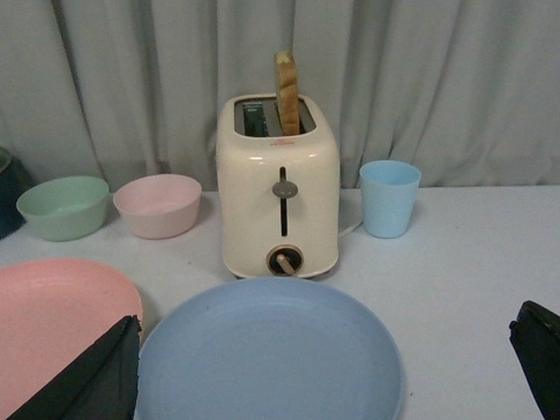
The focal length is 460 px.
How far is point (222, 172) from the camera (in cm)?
47.9
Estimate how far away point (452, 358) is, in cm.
43.1
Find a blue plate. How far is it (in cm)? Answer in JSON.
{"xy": [271, 383], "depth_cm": 40.5}
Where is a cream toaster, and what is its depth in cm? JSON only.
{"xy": [278, 180], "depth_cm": 45.7}
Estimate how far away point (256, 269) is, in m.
0.510
